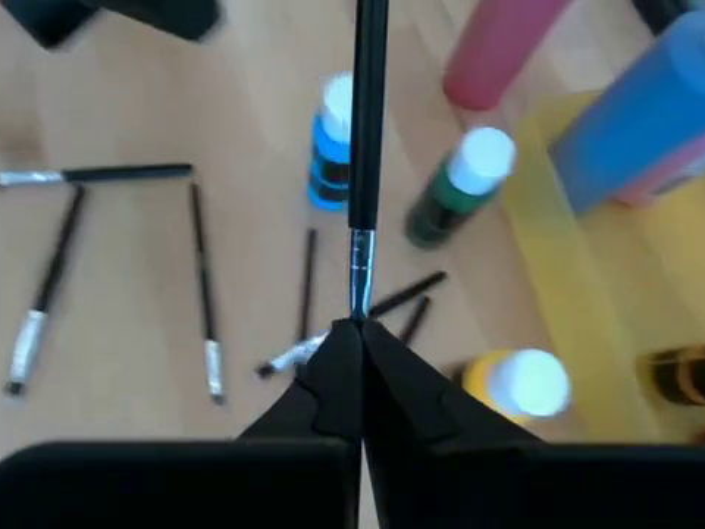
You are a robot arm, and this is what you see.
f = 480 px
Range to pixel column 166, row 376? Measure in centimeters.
approx. 27.0 centimeters
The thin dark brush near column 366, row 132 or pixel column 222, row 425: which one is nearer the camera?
the thin dark brush near column 366, row 132
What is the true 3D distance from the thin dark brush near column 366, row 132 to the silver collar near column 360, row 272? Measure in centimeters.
approx. 2.9 centimeters
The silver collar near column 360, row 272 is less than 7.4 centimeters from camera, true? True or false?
false
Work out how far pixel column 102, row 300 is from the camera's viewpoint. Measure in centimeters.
approx. 27.7 centimeters
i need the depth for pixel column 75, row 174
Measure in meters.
approx. 0.295 meters
